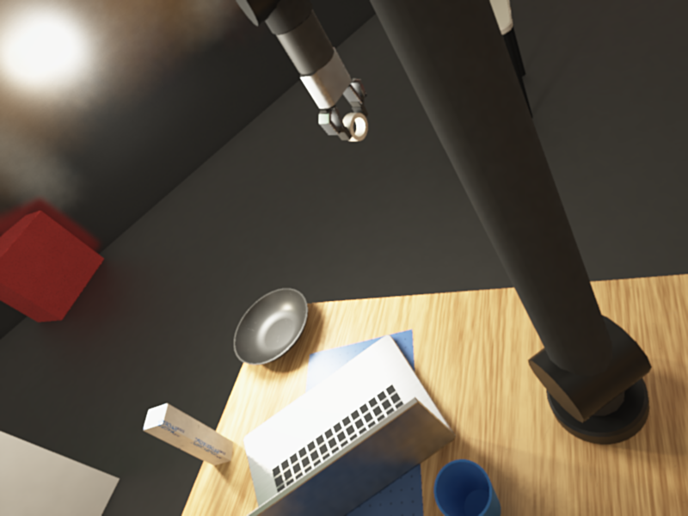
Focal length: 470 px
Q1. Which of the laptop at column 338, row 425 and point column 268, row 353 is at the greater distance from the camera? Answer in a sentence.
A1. Point column 268, row 353 is the more distant one.

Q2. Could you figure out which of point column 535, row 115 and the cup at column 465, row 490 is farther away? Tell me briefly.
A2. Farther: point column 535, row 115

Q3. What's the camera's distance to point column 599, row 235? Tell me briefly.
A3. About 1581mm.

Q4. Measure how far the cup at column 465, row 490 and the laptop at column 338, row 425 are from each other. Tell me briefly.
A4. Best guess: 247mm.

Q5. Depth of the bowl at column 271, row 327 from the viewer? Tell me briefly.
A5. Approximately 1075mm.

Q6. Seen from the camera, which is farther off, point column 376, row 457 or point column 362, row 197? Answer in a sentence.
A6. It would be point column 362, row 197.

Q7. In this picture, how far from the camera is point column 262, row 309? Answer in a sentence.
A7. Its depth is about 1099mm.

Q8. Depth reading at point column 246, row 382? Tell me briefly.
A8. About 1009mm from the camera.

